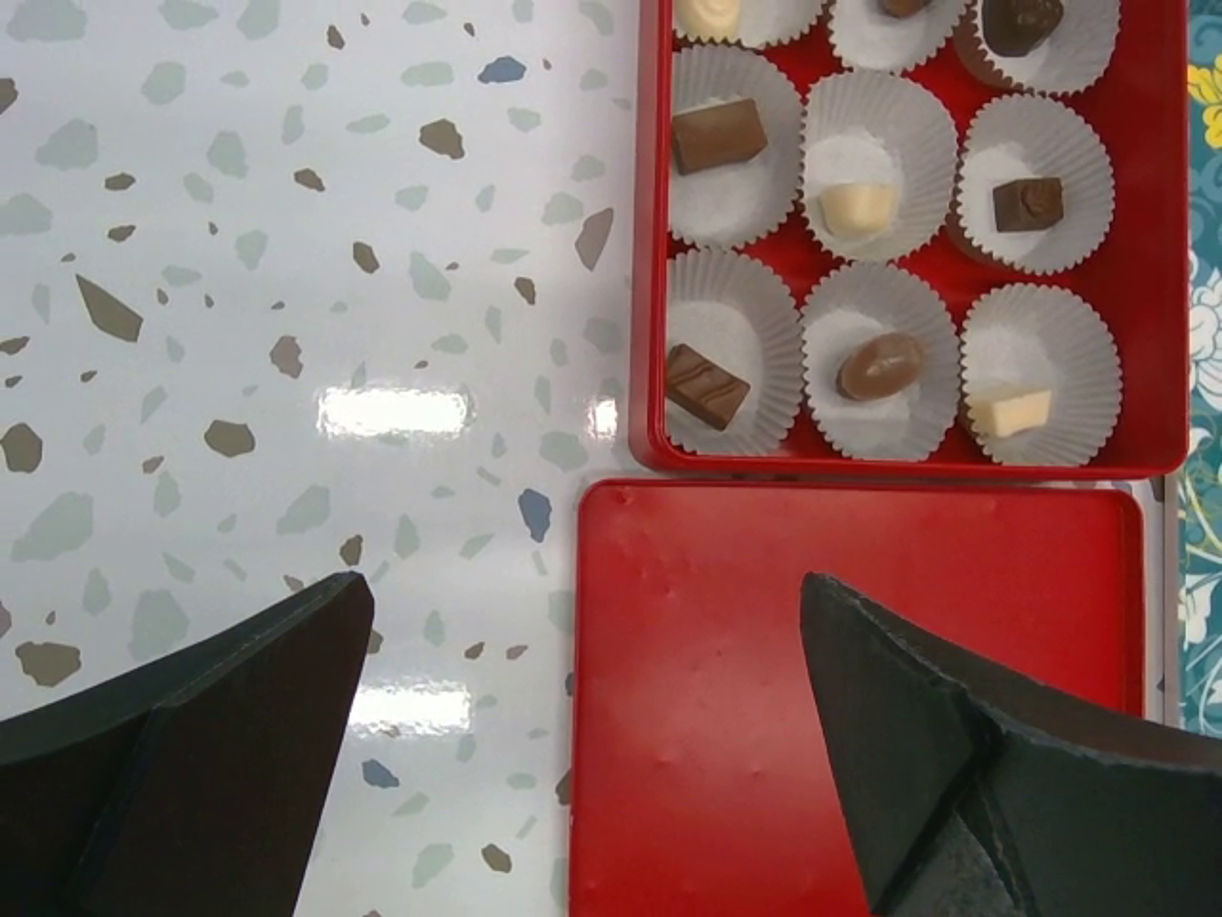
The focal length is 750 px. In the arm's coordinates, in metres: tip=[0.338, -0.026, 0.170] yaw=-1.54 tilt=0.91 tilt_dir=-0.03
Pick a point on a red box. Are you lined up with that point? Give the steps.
Red box: at (1135, 277)
Spot straight below the gripper: (564, 550)
Error right in the image ≈ 0.223 m
Error up in the image ≈ 0.110 m
Image right, in the arm's axes = (cos(yaw), sin(yaw)) = (cos(-1.54), sin(-1.54)) = (0.031, -1.000)
Image up, in the arm's axes = (-sin(yaw), cos(yaw)) = (1.000, 0.031)
Move = error right × image right + error up × image up = 0.223 × (0.031, -1.000) + 0.110 × (1.000, 0.031) = (0.117, -0.220) m
Goal = tip + move = (0.338, -0.026) + (0.117, -0.220) = (0.455, -0.246) m
Distance to move = √(0.117² + (-0.220)²) = 0.249 m
Lined up (within 0.02 m)? 0.249 ≥ 0.02, so no
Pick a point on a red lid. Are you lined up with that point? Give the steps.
Red lid: at (707, 810)
Spot straight below the gripper: (564, 550)
Error right in the image ≈ 0.060 m
Error up in the image ≈ -0.107 m
Image right, in the arm's axes = (cos(yaw), sin(yaw)) = (cos(-1.54), sin(-1.54)) = (0.031, -1.000)
Image up, in the arm's axes = (-sin(yaw), cos(yaw)) = (1.000, 0.031)
Move = error right × image right + error up × image up = 0.060 × (0.031, -1.000) + (-0.107) × (1.000, 0.031) = (-0.105, -0.063) m
Goal = tip + move = (0.338, -0.026) + (-0.105, -0.063) = (0.233, -0.089) m
Distance to move = √((-0.105)² + (-0.063)²) = 0.122 m
Lined up (within 0.02 m)? 0.122 ≥ 0.02, so no
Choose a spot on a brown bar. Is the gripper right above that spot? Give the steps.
Brown bar: at (722, 134)
Spot straight below the gripper: (564, 550)
Error right in the image ≈ 0.060 m
Error up in the image ≈ 0.168 m
Image right, in the arm's axes = (cos(yaw), sin(yaw)) = (cos(-1.54), sin(-1.54)) = (0.031, -1.000)
Image up, in the arm's axes = (-sin(yaw), cos(yaw)) = (1.000, 0.031)
Move = error right × image right + error up × image up = 0.060 × (0.031, -1.000) + 0.168 × (1.000, 0.031) = (0.170, -0.055) m
Goal = tip + move = (0.338, -0.026) + (0.170, -0.055) = (0.508, -0.081) m
Distance to move = √(0.170² + (-0.055)²) = 0.179 m
Lined up (within 0.02 m)? 0.179 ≥ 0.02, so no
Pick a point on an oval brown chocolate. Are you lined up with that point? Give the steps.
Oval brown chocolate: at (888, 362)
Spot straight below the gripper: (564, 550)
Error right in the image ≈ 0.127 m
Error up in the image ≈ 0.076 m
Image right, in the arm's axes = (cos(yaw), sin(yaw)) = (cos(-1.54), sin(-1.54)) = (0.031, -1.000)
Image up, in the arm's axes = (-sin(yaw), cos(yaw)) = (1.000, 0.031)
Move = error right × image right + error up × image up = 0.127 × (0.031, -1.000) + 0.076 × (1.000, 0.031) = (0.080, -0.125) m
Goal = tip + move = (0.338, -0.026) + (0.080, -0.125) = (0.418, -0.151) m
Distance to move = √(0.080² + (-0.125)²) = 0.148 m
Lined up (within 0.02 m)? 0.148 ≥ 0.02, so no
